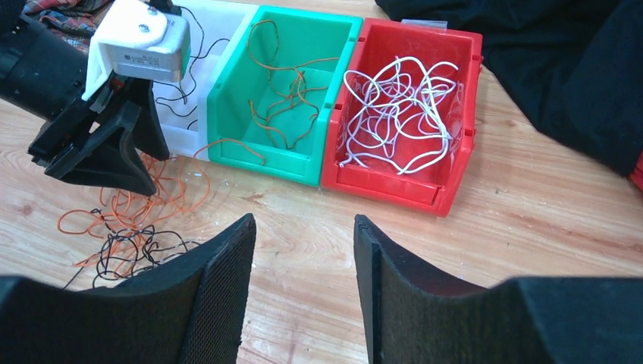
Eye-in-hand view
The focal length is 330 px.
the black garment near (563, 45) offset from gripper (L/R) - 11.6 inches to the right.
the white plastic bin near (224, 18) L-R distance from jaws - 4.2 inches to the left.
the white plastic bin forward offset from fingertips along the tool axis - 12.3 inches.
